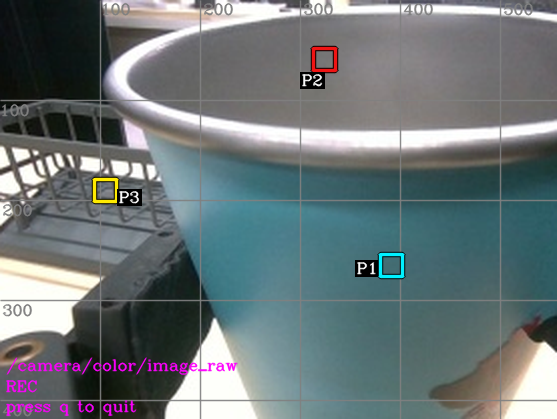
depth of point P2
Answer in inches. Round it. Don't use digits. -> Four inches.
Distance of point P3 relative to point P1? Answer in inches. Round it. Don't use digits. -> Sixteen inches.
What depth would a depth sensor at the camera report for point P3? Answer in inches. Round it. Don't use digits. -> Sixteen inches.
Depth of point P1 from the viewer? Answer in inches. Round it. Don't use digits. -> Two inches.
